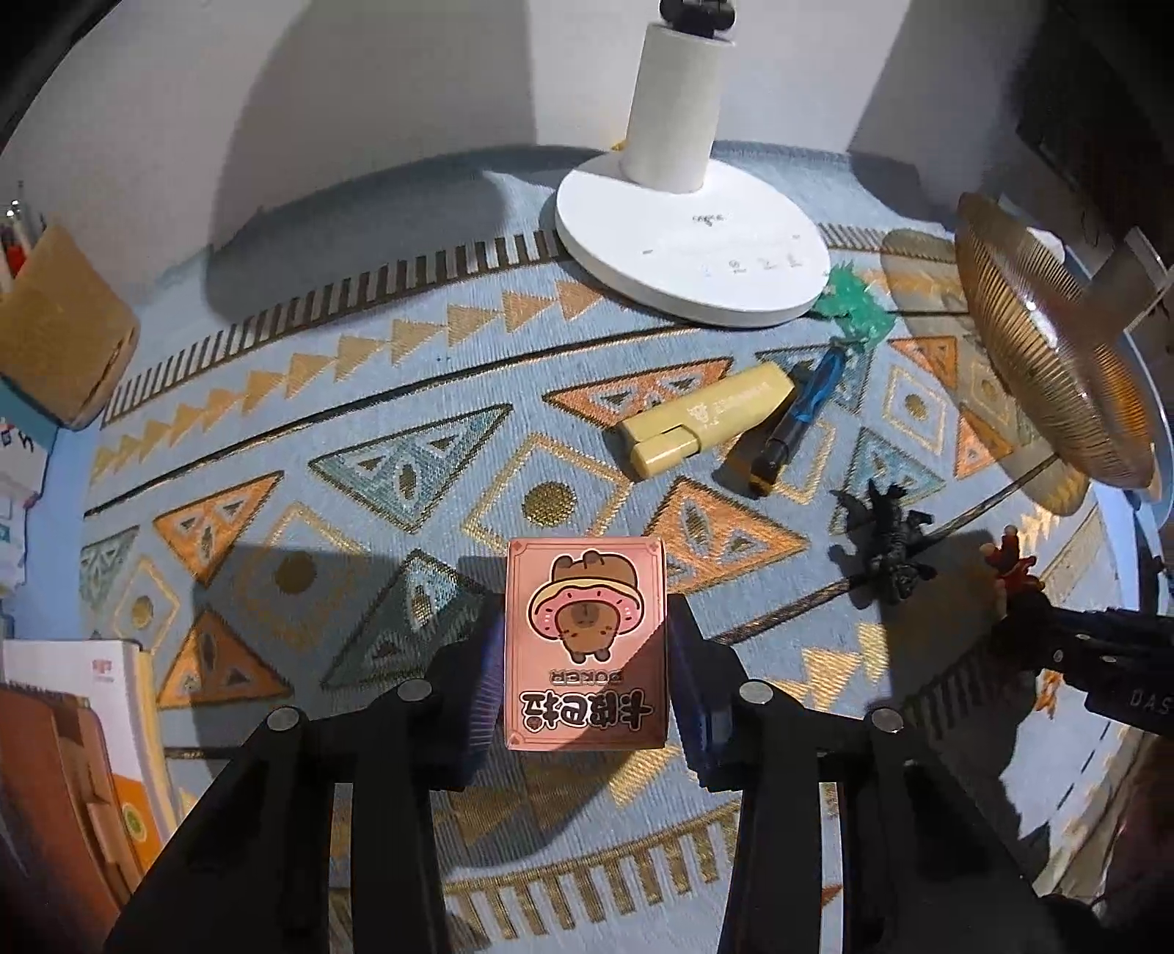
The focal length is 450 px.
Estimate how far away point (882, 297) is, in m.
0.22
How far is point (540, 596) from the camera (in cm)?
10.7
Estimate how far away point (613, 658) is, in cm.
10.1
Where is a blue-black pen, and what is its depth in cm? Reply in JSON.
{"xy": [795, 422], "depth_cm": 15.4}
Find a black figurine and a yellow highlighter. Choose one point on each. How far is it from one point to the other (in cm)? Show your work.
Black figurine: at (888, 539), depth ≈ 14.8 cm
Yellow highlighter: at (704, 422), depth ≈ 16.3 cm
Gap across the image ≈ 8.8 cm
Depth gap = 16.3 - 14.8 = 1.5 cm
Distance = √(gap across the image² + depth gap²) = √(8.8² + 1.5²) = 8.9 cm
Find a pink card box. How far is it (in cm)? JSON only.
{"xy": [585, 638], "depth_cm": 10.3}
